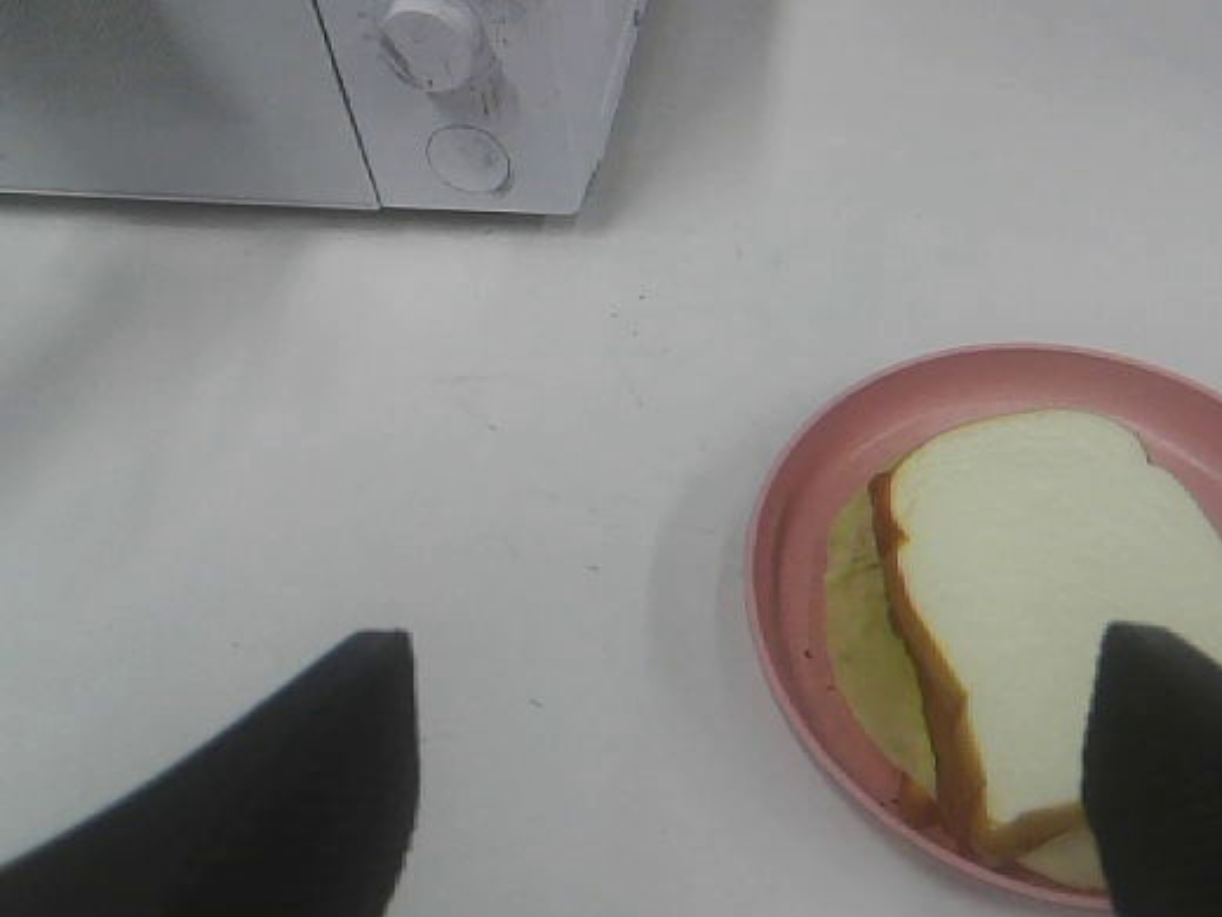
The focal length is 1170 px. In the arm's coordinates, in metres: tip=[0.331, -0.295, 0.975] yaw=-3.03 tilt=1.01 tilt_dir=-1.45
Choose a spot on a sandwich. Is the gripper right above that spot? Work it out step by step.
Sandwich: pixel (1058, 570)
Spot straight below the gripper: below the picture
Offset right in the picture ≈ 0.095 m
Offset up in the picture ≈ 0.127 m
Picture right, in the arm's axes = (cos(yaw), sin(yaw)) = (cos(-3.03), sin(-3.03)) = (-0.994, -0.111)
Picture up, in the arm's axes = (-sin(yaw), cos(yaw)) = (0.111, -0.994)
Move = offset right × picture right + offset up × picture up = 0.095 × (-0.994, -0.111) + 0.127 × (0.111, -0.994) = (-0.080, -0.137) m
Target = tip + move = (0.331, -0.295) + (-0.080, -0.137) = (0.251, -0.432) m
Distance to move = √((-0.080)² + (-0.137)²) = 0.159 m
Lined up (within 0.02 m)? 0.159 ≥ 0.02, so no
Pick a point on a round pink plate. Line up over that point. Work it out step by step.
Round pink plate: pixel (809, 497)
Spot straight below the gripper: below the picture
Offset right in the picture ≈ 0.023 m
Offset up in the picture ≈ 0.180 m
Picture right, in the arm's axes = (cos(yaw), sin(yaw)) = (cos(-3.03), sin(-3.03)) = (-0.994, -0.111)
Picture up, in the arm's axes = (-sin(yaw), cos(yaw)) = (0.111, -0.994)
Move = offset right × picture right + offset up × picture up = 0.023 × (-0.994, -0.111) + 0.180 × (0.111, -0.994) = (-0.003, -0.181) m
Target = tip + move = (0.331, -0.295) + (-0.003, -0.181) = (0.328, -0.476) m
Distance to move = √((-0.003)² + (-0.181)²) = 0.181 m
Already lined up (within 0.02 m)? 0.181 ≥ 0.02, so no
